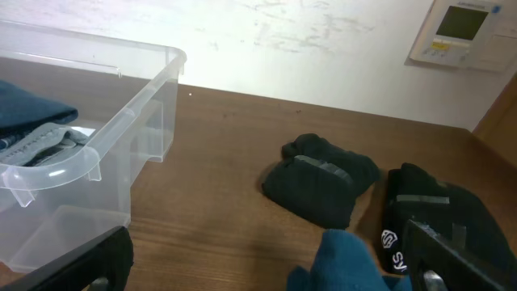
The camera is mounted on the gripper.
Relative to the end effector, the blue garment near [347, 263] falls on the right.
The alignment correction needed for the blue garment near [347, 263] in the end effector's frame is 56 mm to the right and 60 mm down.
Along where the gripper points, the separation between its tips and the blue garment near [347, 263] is 43 mm.
